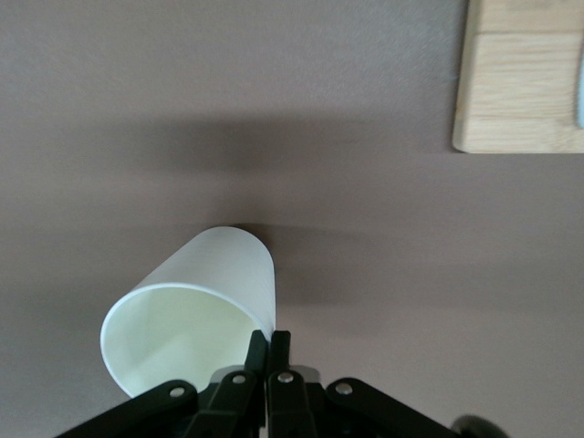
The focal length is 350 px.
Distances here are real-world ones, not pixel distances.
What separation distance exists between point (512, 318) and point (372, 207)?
117 mm

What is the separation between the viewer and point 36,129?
0.672 feet

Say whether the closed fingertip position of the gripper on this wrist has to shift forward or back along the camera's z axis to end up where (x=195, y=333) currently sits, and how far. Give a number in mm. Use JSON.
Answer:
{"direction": "forward", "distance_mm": 33}

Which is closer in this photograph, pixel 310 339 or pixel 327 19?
pixel 327 19

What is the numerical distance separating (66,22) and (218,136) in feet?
0.32

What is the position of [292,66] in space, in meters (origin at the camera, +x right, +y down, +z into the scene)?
(-0.001, -0.081, 0.184)

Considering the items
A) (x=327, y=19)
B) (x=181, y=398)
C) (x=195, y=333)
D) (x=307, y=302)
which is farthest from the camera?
(x=307, y=302)

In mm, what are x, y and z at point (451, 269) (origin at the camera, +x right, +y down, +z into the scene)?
(96, 30, 215)

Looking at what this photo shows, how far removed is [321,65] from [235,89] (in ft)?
0.15

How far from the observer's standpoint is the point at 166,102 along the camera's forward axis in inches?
7.67

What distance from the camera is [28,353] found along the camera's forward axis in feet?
0.86

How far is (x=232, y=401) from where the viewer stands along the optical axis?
10.2cm

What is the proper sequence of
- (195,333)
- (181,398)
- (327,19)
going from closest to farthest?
(181,398) < (327,19) < (195,333)

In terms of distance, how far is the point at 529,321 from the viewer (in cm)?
22.2

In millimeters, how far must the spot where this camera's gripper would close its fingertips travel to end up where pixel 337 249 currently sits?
77

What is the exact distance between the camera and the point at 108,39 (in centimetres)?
18.6

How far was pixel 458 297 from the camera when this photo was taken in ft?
0.72

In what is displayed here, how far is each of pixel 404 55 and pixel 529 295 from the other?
0.16 metres

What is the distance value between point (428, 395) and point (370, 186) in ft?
0.52

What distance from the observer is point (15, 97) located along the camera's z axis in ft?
0.66

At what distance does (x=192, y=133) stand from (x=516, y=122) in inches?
6.78

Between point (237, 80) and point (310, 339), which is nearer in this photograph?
point (237, 80)

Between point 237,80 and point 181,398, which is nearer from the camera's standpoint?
point 181,398

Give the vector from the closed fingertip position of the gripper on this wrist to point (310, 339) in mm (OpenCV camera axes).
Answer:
(22, 21, 75)

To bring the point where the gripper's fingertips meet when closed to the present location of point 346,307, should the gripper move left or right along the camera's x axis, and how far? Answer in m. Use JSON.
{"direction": "right", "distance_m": 0.045}

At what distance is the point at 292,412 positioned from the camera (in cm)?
9.2

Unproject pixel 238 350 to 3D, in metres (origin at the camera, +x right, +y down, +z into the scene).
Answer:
(-0.031, 0.072, 0.194)
